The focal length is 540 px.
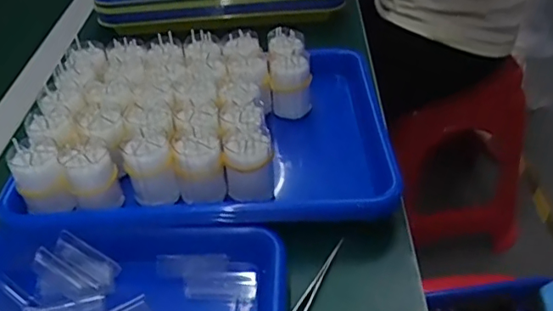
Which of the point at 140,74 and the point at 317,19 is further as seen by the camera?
the point at 317,19

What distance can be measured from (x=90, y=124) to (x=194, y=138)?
97 millimetres

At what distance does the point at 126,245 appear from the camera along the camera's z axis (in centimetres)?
43.2

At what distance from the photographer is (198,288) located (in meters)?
0.418

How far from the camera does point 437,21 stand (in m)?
1.109

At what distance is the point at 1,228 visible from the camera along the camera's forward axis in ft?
1.459

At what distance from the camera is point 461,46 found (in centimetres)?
113.7

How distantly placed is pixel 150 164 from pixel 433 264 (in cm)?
125.4

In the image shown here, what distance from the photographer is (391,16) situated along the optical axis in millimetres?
1211

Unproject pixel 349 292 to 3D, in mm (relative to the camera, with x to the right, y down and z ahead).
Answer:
(59, 111, 439)

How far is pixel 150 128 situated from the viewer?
458 millimetres

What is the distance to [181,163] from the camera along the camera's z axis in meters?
0.436

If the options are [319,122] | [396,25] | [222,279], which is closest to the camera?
[222,279]

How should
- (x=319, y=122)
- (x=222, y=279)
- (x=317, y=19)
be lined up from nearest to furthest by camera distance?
(x=222, y=279), (x=319, y=122), (x=317, y=19)

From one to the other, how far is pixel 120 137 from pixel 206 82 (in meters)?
0.106

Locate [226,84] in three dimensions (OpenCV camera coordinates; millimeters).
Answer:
(-47, -67, 512)

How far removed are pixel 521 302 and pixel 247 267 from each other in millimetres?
404

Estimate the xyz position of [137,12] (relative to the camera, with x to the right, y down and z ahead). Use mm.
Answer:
(-197, -203, 767)

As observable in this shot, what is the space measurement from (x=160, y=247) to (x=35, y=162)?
0.397 ft

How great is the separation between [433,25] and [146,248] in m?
0.880

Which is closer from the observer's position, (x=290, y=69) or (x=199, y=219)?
(x=199, y=219)

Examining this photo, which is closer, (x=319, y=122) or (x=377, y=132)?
(x=377, y=132)

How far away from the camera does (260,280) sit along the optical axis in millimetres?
410
